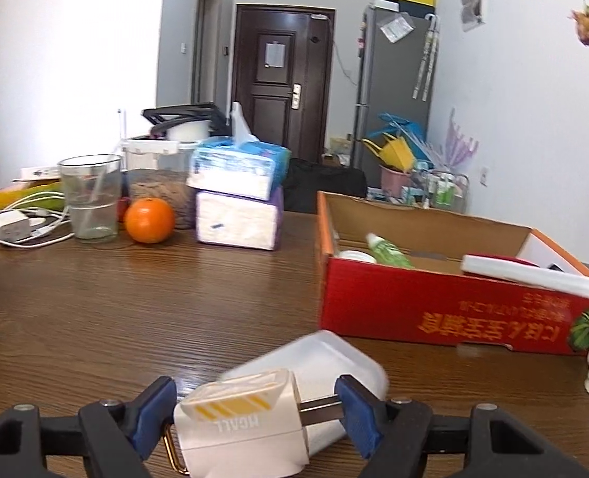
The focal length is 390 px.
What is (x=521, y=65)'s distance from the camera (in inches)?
56.72

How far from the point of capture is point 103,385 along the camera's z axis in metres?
0.234

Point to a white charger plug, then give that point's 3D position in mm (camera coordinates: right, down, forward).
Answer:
(241,425), at (-16, 60, 115)

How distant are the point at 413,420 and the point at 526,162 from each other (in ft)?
5.518

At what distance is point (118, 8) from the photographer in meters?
2.273

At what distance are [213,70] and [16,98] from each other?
201.8 cm

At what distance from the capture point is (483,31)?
5.956ft

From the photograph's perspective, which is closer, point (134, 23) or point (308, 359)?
point (308, 359)

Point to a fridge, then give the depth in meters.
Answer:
(396,95), 2.888 meters

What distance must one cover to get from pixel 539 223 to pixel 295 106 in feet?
12.330

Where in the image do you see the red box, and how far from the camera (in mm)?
(443, 315), 314 mm

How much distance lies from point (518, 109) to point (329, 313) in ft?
5.477

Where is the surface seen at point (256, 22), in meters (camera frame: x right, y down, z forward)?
(-0.399, -2.665, 4.278)

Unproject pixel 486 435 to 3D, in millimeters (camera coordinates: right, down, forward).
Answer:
(47, 44, 76)

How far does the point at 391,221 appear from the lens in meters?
0.521

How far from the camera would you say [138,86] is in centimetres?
248.2

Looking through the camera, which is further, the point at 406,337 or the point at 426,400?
the point at 406,337

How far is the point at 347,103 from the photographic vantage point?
4.540 metres

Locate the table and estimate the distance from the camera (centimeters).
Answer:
(102, 315), 31.4 centimeters

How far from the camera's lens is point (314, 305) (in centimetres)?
37.7
